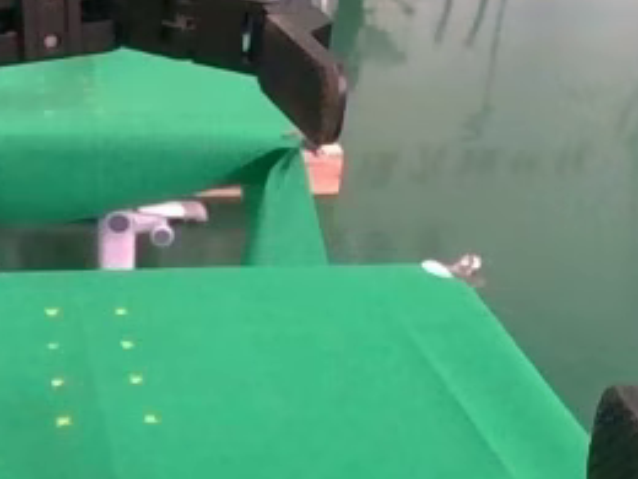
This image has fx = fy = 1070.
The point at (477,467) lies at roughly three feet from the camera.
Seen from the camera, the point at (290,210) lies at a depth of five feet.
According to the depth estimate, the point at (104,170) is five feet from the camera.
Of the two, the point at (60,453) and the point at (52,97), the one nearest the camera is the point at (60,453).
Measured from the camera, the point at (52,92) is five feet away.
